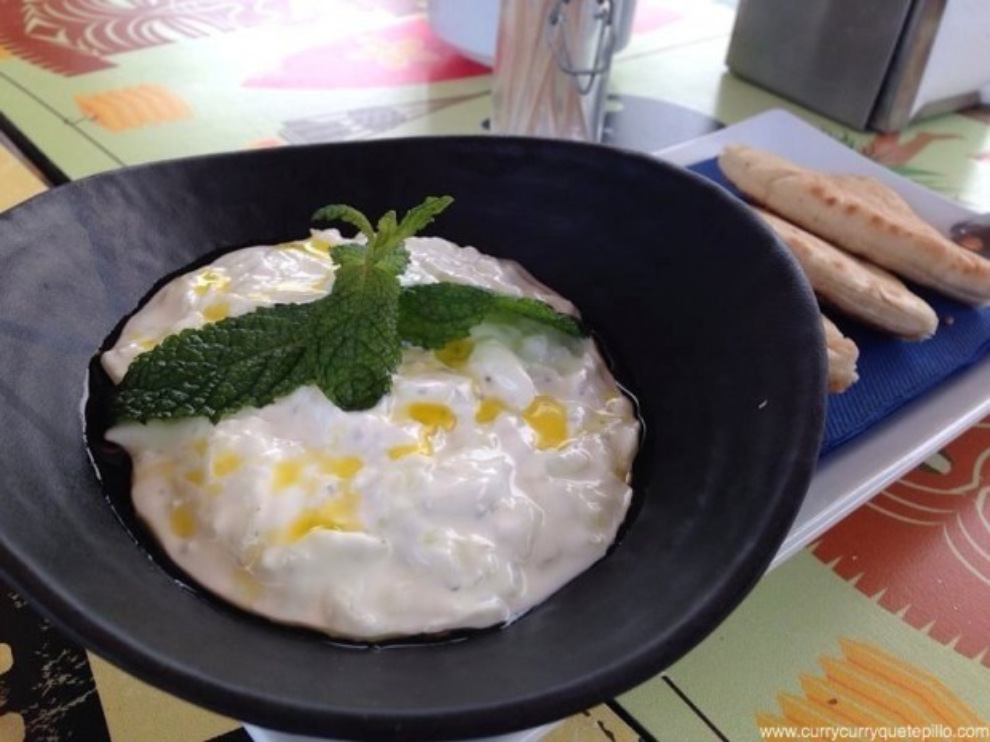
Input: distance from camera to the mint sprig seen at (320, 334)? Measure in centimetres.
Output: 27.7 cm
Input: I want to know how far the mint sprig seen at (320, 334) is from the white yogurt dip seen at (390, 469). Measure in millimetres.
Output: 35 mm
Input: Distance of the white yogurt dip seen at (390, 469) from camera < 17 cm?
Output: No
